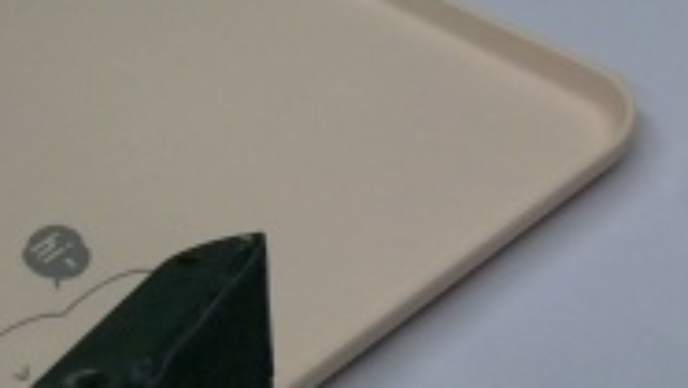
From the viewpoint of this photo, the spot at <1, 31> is 42.6 cm away.
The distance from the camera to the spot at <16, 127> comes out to 35.4 cm.
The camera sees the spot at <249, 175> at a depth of 29.7 cm.
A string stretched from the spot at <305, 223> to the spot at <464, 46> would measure 11.1 cm.
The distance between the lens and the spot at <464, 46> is 33.0 cm.
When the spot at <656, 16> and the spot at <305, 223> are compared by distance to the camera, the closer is the spot at <305, 223>.
